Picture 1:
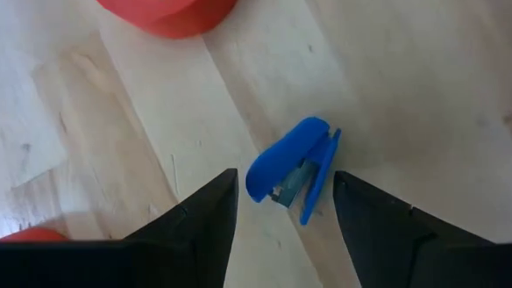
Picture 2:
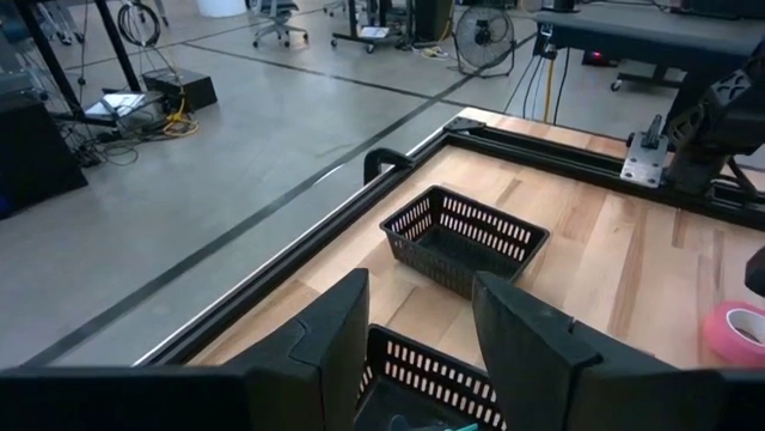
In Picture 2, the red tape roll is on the right.
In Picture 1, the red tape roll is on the left.
